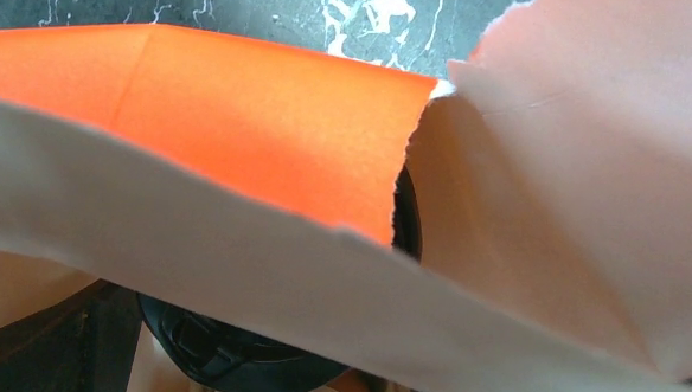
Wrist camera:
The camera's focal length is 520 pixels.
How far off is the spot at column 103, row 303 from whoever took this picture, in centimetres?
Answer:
11.0 centimetres
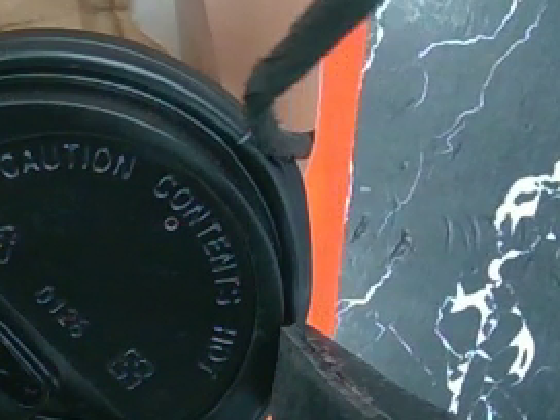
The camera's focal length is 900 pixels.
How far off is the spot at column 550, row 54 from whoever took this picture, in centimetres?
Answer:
42.3 centimetres
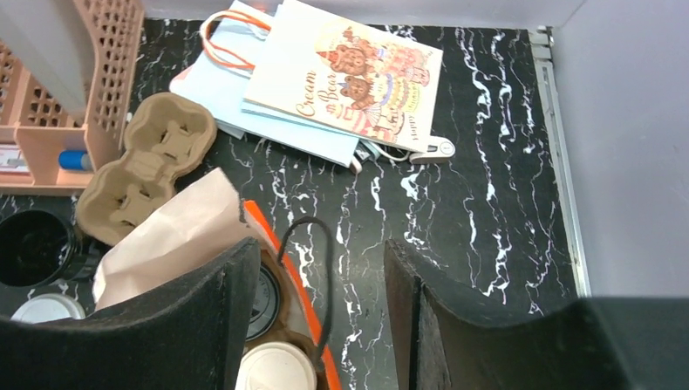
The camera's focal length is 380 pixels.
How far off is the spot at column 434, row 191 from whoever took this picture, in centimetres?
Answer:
57.5 centimetres
